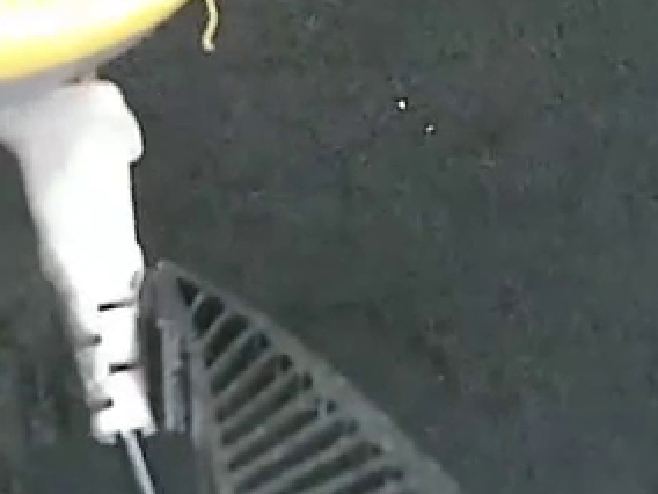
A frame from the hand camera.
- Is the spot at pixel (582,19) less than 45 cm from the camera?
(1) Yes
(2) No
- 1
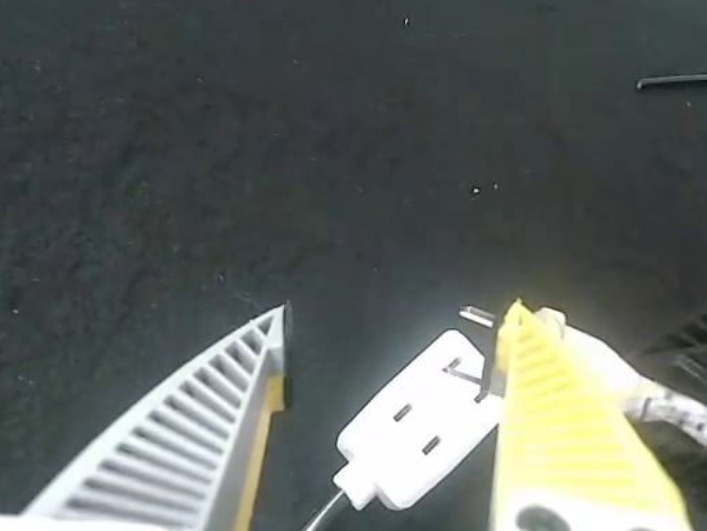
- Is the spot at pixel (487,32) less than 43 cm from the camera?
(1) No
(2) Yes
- 2
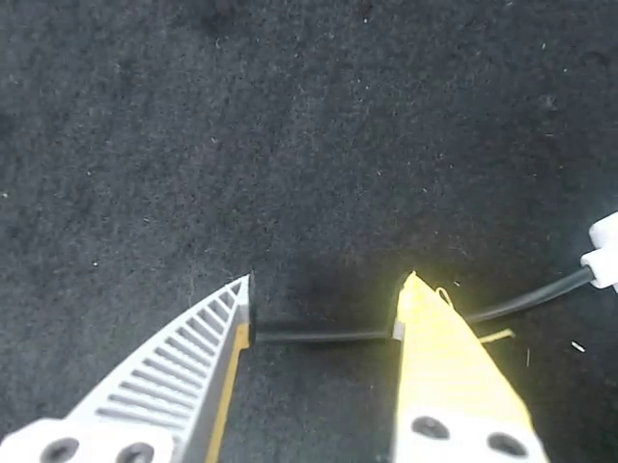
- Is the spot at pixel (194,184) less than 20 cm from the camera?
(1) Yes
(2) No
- 1
